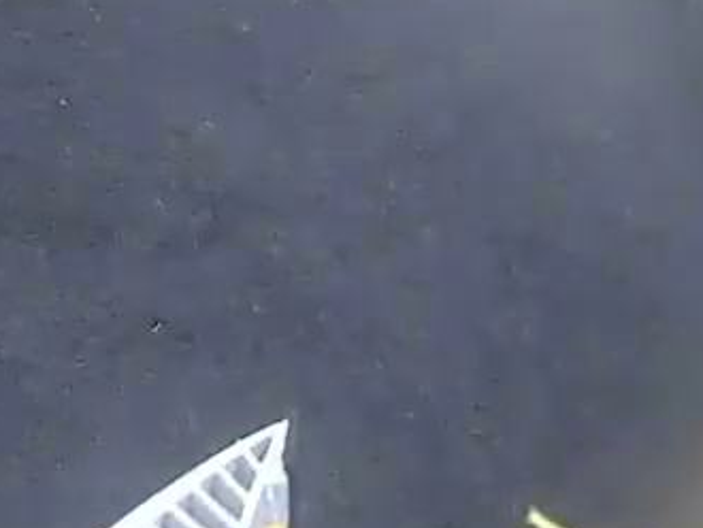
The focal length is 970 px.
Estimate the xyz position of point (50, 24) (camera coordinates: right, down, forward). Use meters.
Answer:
(-0.077, -0.061, 0.254)

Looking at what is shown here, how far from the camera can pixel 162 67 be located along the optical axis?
0.262 m

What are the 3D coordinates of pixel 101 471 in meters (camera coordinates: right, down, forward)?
(-0.053, 0.044, 0.208)

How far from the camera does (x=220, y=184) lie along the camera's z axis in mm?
253

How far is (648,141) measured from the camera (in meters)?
0.327

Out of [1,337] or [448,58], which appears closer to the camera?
[1,337]

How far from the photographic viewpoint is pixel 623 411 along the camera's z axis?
26.9 cm

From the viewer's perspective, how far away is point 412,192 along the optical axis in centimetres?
27.6

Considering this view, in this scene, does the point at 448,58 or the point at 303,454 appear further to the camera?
the point at 448,58

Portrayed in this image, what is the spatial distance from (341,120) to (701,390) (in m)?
0.133

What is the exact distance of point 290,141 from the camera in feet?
0.879

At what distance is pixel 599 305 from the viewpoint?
0.932 ft

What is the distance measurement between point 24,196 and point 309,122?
81 millimetres

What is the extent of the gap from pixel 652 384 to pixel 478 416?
2.44 inches

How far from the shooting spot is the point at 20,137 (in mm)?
236

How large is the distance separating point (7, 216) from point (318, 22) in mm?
113

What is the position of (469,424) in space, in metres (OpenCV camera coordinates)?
(0.030, 0.041, 0.248)

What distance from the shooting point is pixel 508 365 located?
10.29 inches

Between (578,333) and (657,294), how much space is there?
3.7 centimetres

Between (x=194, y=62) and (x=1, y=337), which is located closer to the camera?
(x=1, y=337)

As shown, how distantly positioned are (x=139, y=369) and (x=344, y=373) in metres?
0.050
